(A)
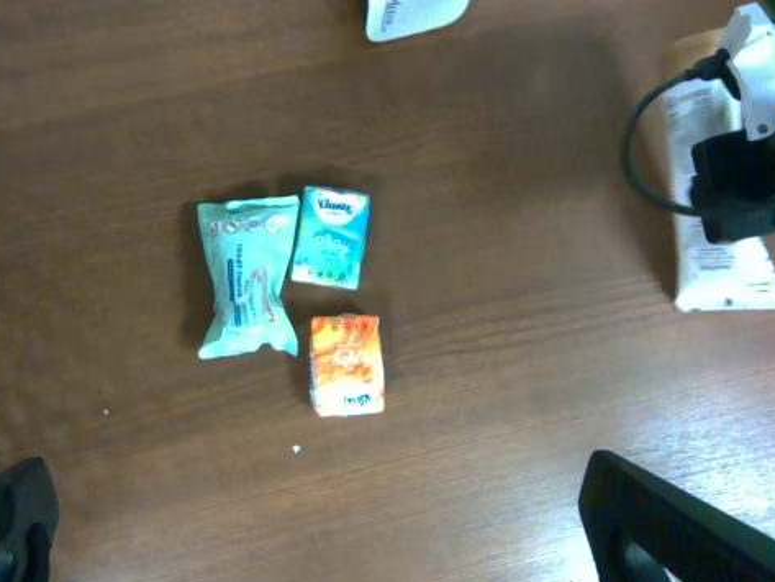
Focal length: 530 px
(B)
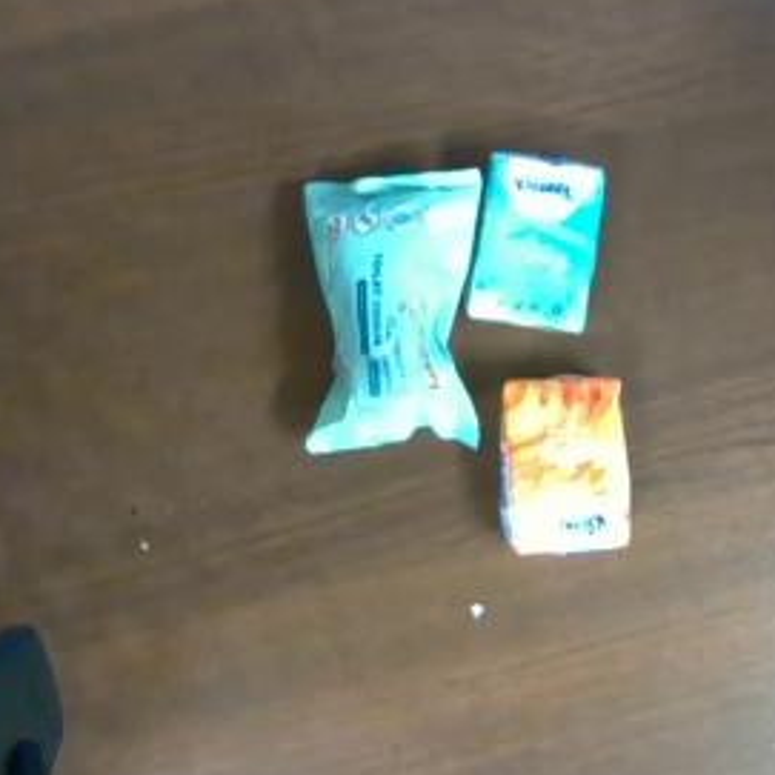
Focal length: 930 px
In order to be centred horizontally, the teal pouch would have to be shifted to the left.
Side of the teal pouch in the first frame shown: left.
